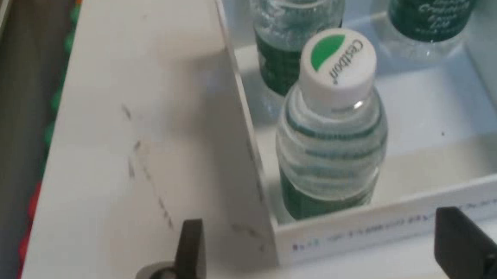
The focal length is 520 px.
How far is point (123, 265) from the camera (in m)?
0.39
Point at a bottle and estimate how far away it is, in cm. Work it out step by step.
Location: (333, 126)
Endpoints: (278, 129), (385, 114)
Span in pixels = sqrt((385 - 278)**2 + (129 - 114)**2) = 108 px
True span ~ 5.4 cm
Depth = focal length * true span / span in pixels = 520 * 5.4 / 108 = 26.0 cm
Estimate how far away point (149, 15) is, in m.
0.50
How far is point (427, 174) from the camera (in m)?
0.39
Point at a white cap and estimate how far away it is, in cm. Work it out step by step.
Location: (338, 57)
Endpoints: (330, 108), (344, 29)
Span in pixels = sqrt((344 - 330)**2 + (108 - 29)**2) = 80 px
True span ~ 3.5 cm
Depth = focal length * true span / span in pixels = 520 * 3.5 / 80 = 22.8 cm
